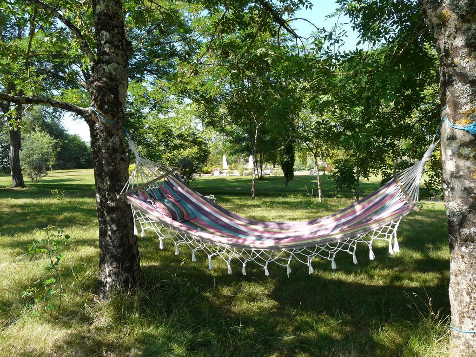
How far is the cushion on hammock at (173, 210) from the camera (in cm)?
249.2
